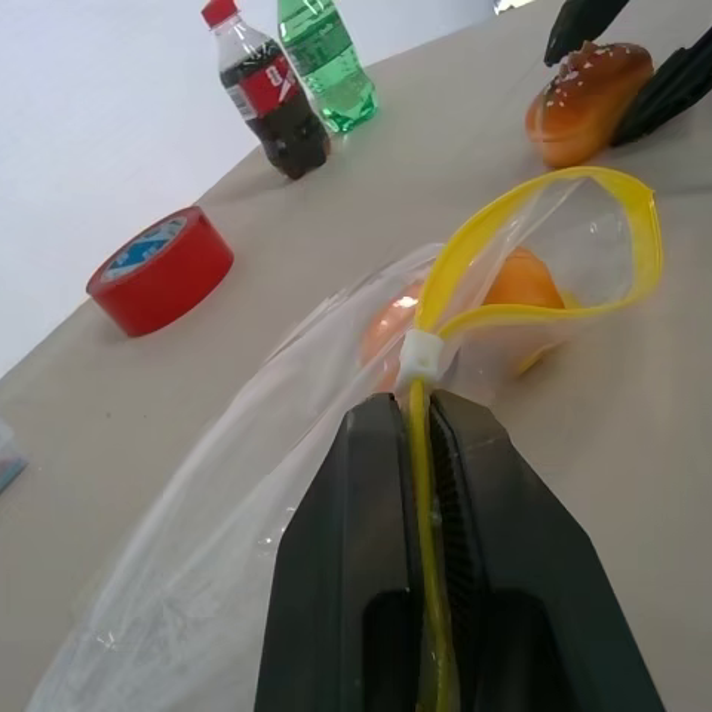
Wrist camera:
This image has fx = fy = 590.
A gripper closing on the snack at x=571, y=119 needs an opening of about 38 millimetres.
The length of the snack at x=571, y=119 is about 65 millimetres.
